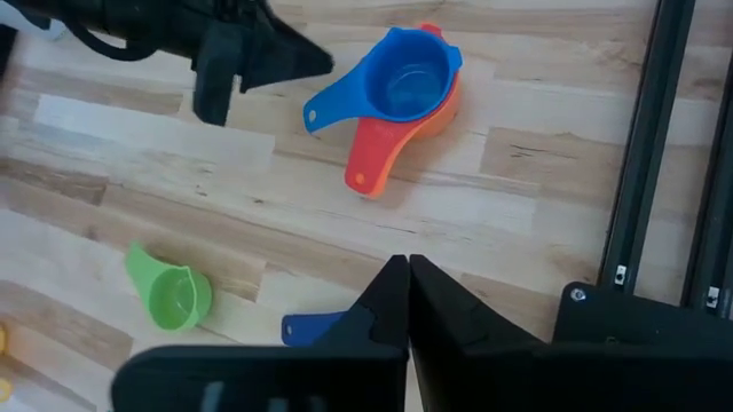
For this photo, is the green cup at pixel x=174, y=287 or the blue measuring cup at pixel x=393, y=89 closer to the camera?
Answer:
the blue measuring cup
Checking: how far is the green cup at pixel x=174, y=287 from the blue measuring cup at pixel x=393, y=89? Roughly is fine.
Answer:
about 31 centimeters
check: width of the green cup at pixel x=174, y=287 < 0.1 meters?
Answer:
yes
